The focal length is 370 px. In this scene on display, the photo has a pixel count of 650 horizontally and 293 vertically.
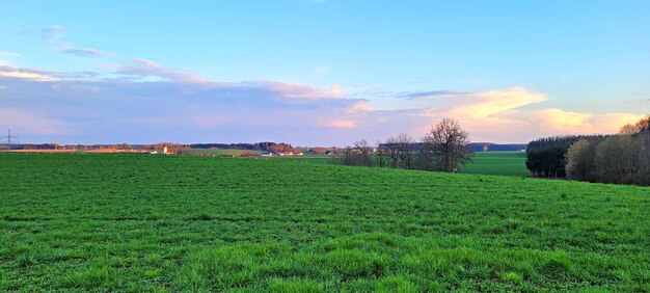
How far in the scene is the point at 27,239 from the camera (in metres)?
9.38

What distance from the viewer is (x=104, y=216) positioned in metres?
12.9

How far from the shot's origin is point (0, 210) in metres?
14.2

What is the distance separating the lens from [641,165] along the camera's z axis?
166 feet

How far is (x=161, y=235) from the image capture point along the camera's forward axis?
9797 mm

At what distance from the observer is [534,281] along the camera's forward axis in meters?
6.11

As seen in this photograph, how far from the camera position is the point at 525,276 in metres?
6.32

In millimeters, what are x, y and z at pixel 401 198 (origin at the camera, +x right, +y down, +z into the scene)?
(3500, 2405, 16766)

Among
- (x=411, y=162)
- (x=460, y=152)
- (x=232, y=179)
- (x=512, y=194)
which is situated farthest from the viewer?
(x=411, y=162)

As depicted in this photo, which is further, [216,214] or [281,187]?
[281,187]

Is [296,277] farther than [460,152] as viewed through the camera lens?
No

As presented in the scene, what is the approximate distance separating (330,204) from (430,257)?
28.1 ft

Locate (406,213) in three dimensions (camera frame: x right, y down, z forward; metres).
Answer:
(2.93, 2.41, 13.15)

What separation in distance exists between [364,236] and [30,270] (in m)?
6.90

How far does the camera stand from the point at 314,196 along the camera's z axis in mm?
17656

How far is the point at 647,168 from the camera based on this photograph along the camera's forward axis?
49.8m

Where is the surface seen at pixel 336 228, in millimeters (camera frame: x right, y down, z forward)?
(348, 2372, 10641)

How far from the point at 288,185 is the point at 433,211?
39.5 feet

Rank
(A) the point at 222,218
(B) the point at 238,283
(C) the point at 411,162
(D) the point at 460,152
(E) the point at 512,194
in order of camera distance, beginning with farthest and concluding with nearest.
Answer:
(C) the point at 411,162 > (D) the point at 460,152 > (E) the point at 512,194 > (A) the point at 222,218 > (B) the point at 238,283

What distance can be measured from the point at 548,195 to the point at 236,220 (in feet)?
47.8

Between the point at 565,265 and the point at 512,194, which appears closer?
the point at 565,265

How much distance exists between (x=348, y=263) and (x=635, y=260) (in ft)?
18.5

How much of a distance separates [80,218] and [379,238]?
10336 millimetres
